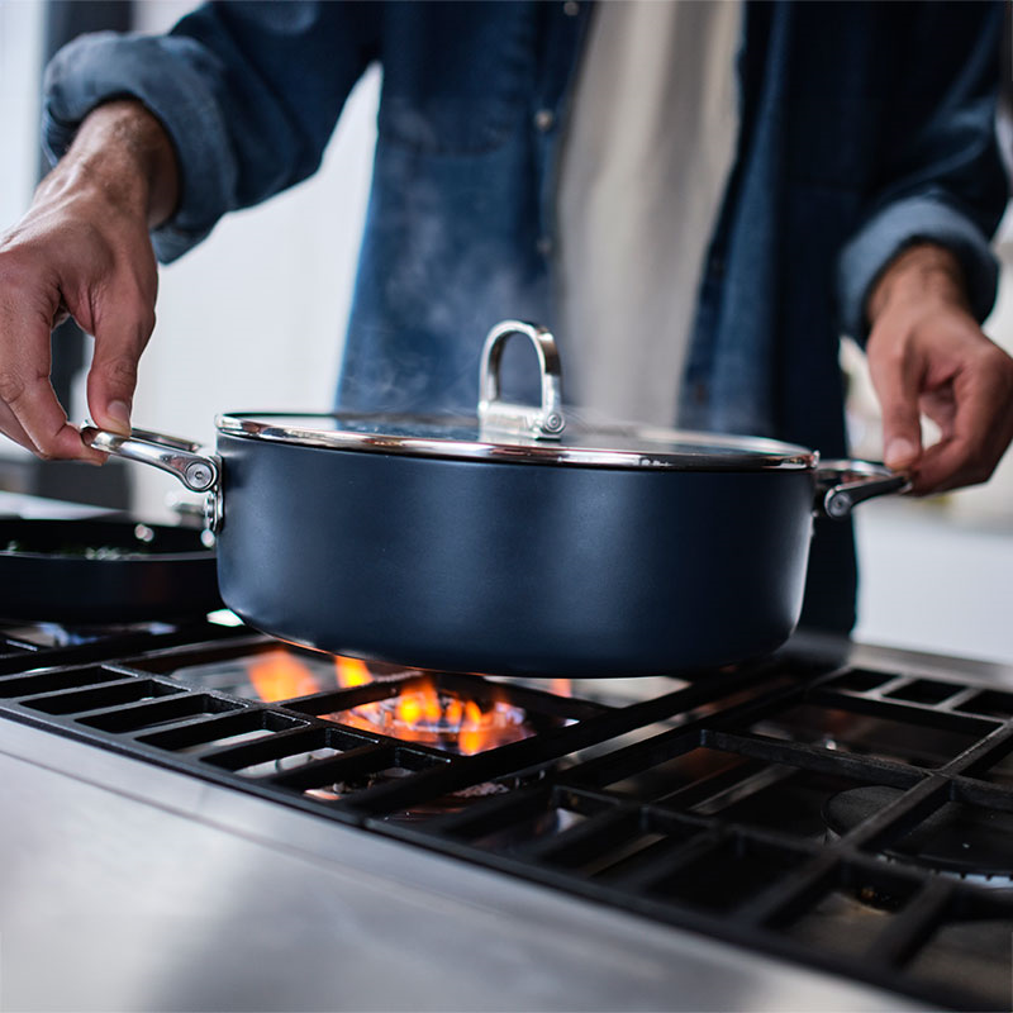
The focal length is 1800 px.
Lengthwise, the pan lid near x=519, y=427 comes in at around twenty-eight centimetres.
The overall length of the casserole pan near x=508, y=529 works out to thirty-six centimetres.
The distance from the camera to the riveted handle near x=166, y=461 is eighty-five centimetres.
